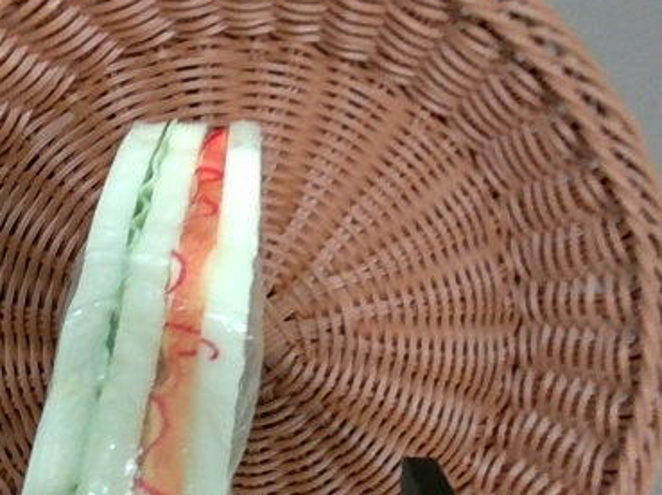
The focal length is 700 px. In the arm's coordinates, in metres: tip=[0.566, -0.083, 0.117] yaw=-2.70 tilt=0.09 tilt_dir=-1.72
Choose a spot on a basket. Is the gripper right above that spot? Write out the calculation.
Basket: at (463, 198)
Where the gripper would land: (201, 461)
Offset right in the picture: about 0.100 m
Offset up in the picture: about 0.059 m
Picture right, in the arm's axes = (cos(yaw), sin(yaw)) = (cos(-2.70), sin(-2.70)) = (-0.904, -0.427)
Picture up, in the arm's axes = (-sin(yaw), cos(yaw)) = (0.427, -0.904)
Move = offset right * picture right + offset up * picture up = 0.100 * (-0.904, -0.427) + 0.059 * (0.427, -0.904) = (-0.065, -0.096) m
Goal = tip + move = (0.566, -0.083) + (-0.065, -0.096) = (0.501, -0.179) m
Distance to move = sqrt((-0.065)^2 + (-0.096)^2) = 0.116 m
Lined up (within 0.02 m)? 0.116 >= 0.02, so no
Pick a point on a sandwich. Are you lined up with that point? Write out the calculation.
Sandwich: at (148, 377)
Where the gripper would land: (201, 461)
Offset right in the picture: about -0.013 m
Offset up in the picture: about 0.019 m
Picture right, in the arm's axes = (cos(yaw), sin(yaw)) = (cos(-2.70), sin(-2.70)) = (-0.904, -0.427)
Picture up, in the arm's axes = (-sin(yaw), cos(yaw)) = (0.427, -0.904)
Move = offset right * picture right + offset up * picture up = -0.013 * (-0.904, -0.427) + 0.019 * (0.427, -0.904) = (0.020, -0.012) m
Goal = tip + move = (0.566, -0.083) + (0.020, -0.012) = (0.586, -0.095) m
Distance to move = sqrt(0.020^2 + (-0.012)^2) = 0.023 m
Lined up (within 0.02 m)? 0.023 >= 0.02, so no
